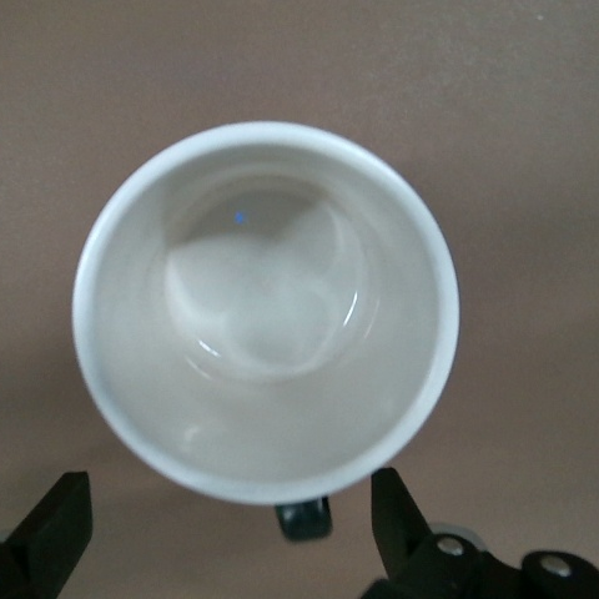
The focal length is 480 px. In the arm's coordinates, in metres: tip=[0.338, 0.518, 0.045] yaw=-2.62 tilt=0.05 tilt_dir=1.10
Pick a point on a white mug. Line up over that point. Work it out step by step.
White mug: pixel (266, 296)
Going straight down, the gripper lands at: (243, 422)
Error right in the picture ≈ 0.010 m
Error up in the picture ≈ 0.056 m
Picture right, in the arm's axes = (cos(yaw), sin(yaw)) = (cos(-2.62), sin(-2.62)) = (-0.867, -0.498)
Picture up, in the arm's axes = (-sin(yaw), cos(yaw)) = (0.498, -0.867)
Move = error right × picture right + error up × picture up = 0.010 × (-0.867, -0.498) + 0.056 × (0.498, -0.867) = (0.019, -0.054) m
Target = tip + move = (0.338, 0.518) + (0.019, -0.054) = (0.357, 0.464) m
Distance to move = √(0.019² + (-0.054)²) = 0.057 m
Already lined up (within 0.02 m)? 0.057 ≥ 0.02, so no
